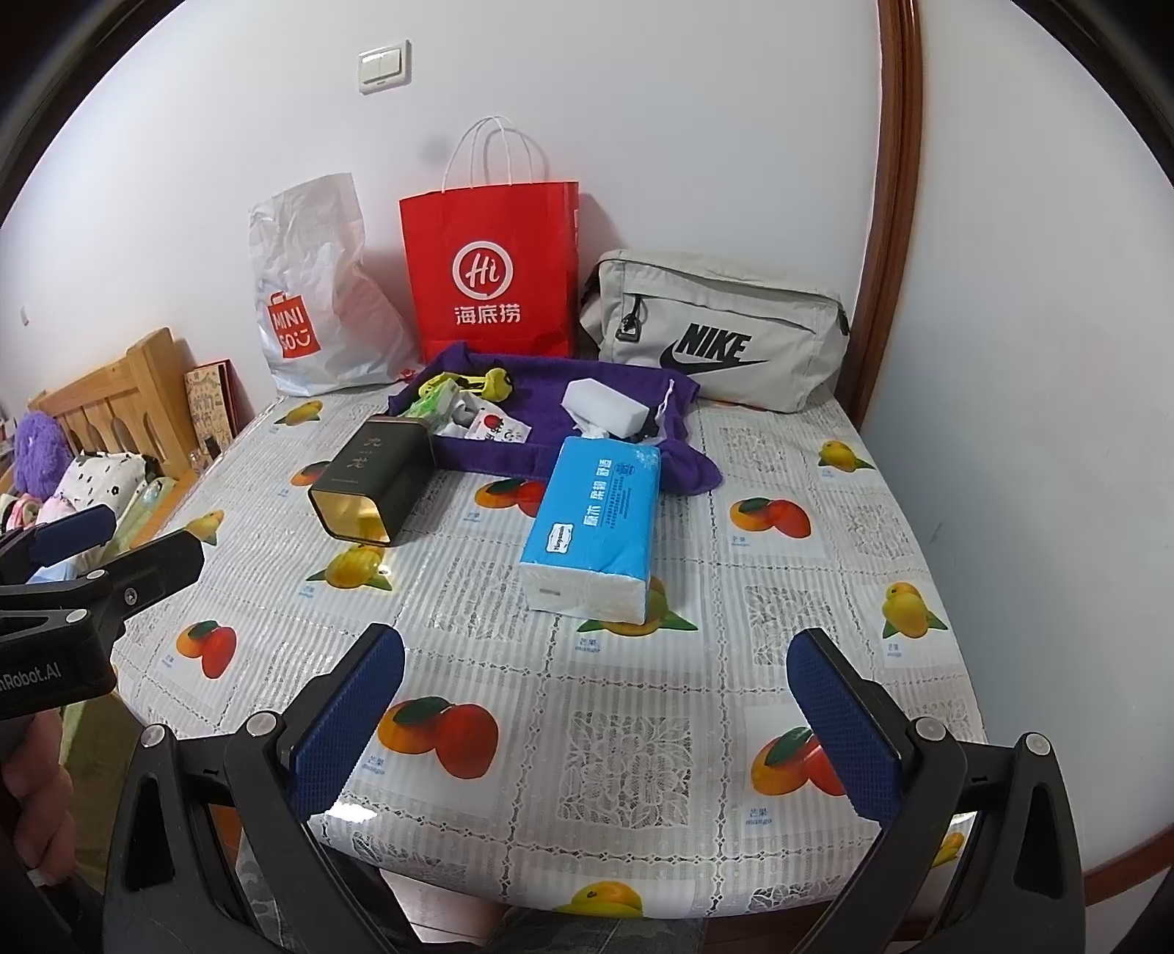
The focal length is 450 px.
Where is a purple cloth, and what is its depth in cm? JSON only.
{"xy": [540, 379], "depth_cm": 60.2}
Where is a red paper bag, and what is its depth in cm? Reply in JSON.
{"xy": [491, 253], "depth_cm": 52.5}
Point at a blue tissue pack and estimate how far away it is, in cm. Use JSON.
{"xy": [585, 564], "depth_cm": 30.0}
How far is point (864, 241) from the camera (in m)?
0.573
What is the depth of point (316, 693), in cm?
7.3
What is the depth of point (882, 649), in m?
0.299
